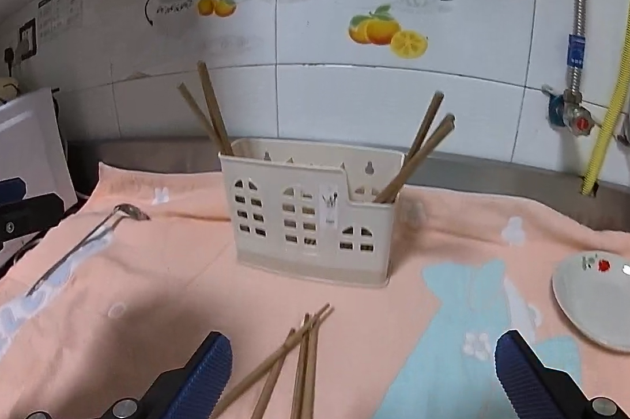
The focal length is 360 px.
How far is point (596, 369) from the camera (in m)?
0.293
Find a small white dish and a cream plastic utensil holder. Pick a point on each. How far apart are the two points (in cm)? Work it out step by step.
Small white dish: at (619, 305), depth ≈ 36.2 cm
Cream plastic utensil holder: at (305, 217), depth ≈ 36.6 cm
Gap across the image ≈ 40.4 cm
Depth gap = 36.6 - 36.2 = 0.4 cm
Straight-line distance = √(gap across the image² + depth gap²) = √(40.4² + 0.4²) = 40.4 cm
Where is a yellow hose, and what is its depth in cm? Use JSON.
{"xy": [613, 116], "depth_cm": 36.3}
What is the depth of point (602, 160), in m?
0.405
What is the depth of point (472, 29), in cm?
36.7
